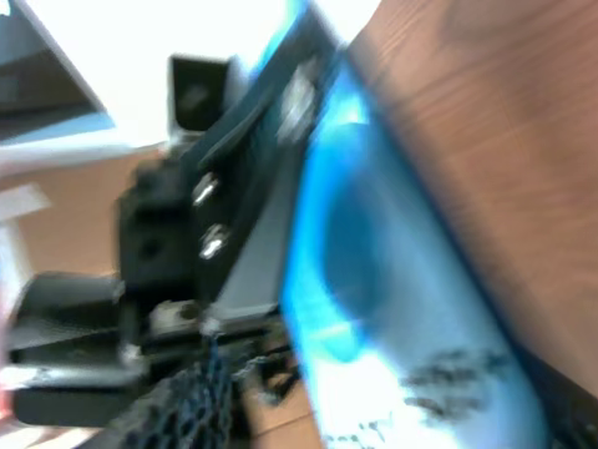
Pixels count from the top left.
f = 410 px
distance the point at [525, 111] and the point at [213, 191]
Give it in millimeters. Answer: approximately 277 mm
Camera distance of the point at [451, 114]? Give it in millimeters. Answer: approximately 392 mm
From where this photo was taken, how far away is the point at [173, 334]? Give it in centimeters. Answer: approximately 13.7 cm
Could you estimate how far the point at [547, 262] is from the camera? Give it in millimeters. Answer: approximately 316 mm
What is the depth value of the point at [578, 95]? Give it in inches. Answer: approximately 10.0 in
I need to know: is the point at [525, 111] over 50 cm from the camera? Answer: no
